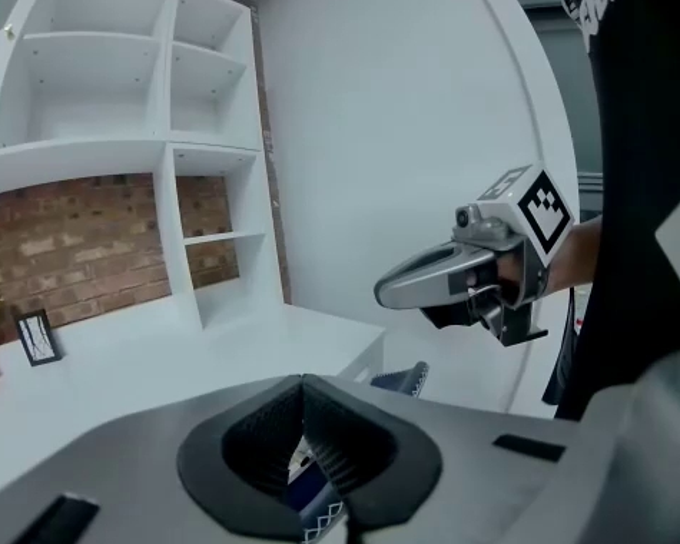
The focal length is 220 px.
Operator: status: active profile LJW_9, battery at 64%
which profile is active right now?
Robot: LJW_9
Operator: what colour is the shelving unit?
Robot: the shelving unit is white.
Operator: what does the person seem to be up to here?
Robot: they seem to be using hand-held grippers, maybe to handle some patterned fabric near the desk.
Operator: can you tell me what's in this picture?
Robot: a gripper is in the foreground of a room with a white desk, shelves and a brick wall, while a person on the right holds another grey gripper with black and white markers on it.
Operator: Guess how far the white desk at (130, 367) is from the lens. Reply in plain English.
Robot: I'd say 30.6 centimeters.
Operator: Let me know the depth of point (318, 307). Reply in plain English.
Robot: Approximately 102.2 centimeters.
